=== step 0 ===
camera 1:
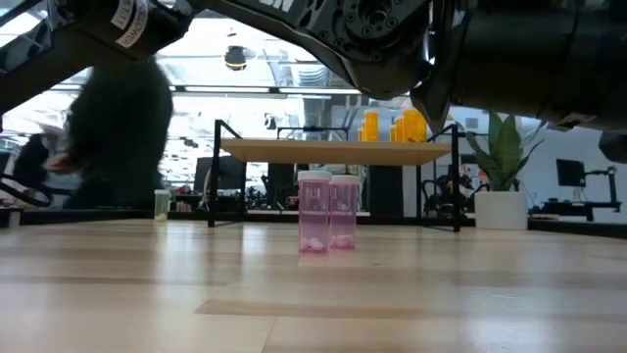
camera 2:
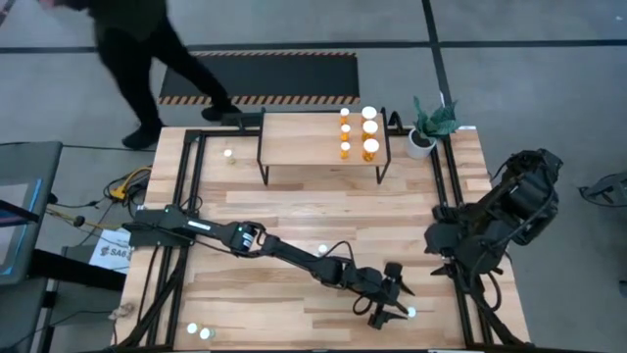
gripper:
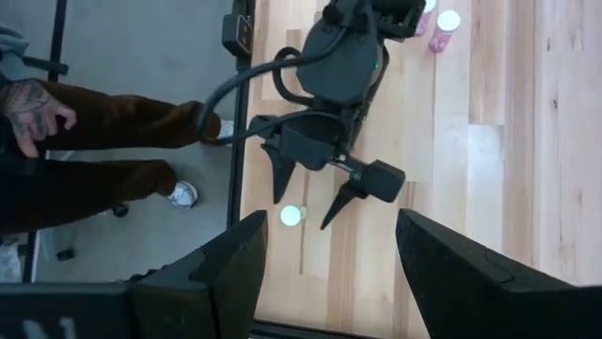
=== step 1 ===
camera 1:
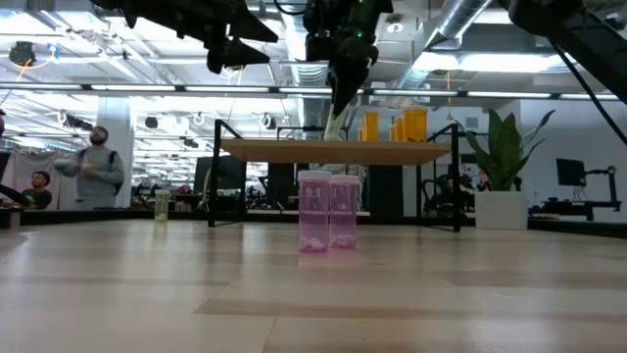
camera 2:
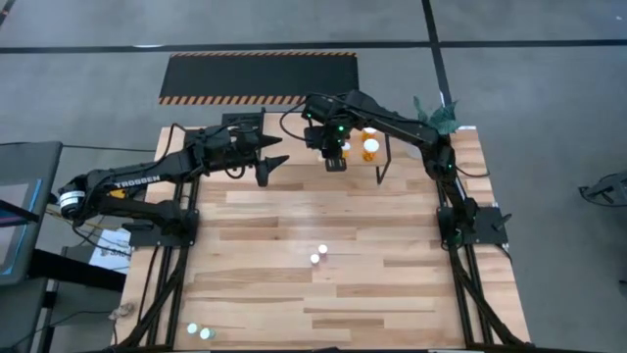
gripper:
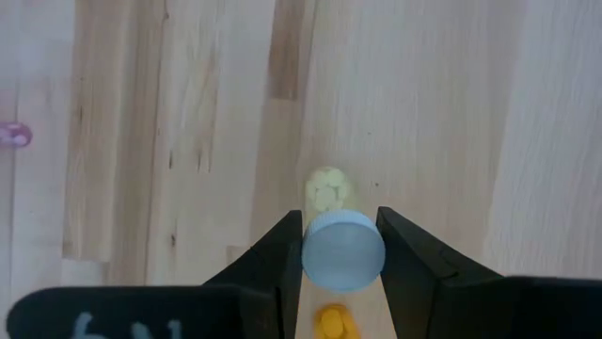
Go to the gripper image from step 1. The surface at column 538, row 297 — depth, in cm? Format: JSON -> {"answer_cm": 3.9}
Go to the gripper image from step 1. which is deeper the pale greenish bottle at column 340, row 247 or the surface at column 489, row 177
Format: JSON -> {"answer": "surface at column 489, row 177"}
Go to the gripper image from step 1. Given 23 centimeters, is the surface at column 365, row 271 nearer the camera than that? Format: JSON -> {"answer": true}
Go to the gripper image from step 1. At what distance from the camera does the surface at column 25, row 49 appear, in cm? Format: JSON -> {"answer_cm": 26.9}
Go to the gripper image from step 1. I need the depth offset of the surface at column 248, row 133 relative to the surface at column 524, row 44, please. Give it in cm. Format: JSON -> {"answer_cm": 13.7}
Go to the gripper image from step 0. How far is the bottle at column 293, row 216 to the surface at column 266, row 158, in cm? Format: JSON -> {"answer_cm": 11.7}
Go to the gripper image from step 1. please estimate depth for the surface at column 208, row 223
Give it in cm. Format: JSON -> {"answer_cm": 29.9}
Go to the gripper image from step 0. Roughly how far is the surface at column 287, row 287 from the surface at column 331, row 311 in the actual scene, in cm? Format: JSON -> {"answer_cm": 7.0}
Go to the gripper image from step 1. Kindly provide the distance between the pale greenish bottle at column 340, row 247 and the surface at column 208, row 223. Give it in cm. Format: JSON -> {"answer_cm": 23.2}
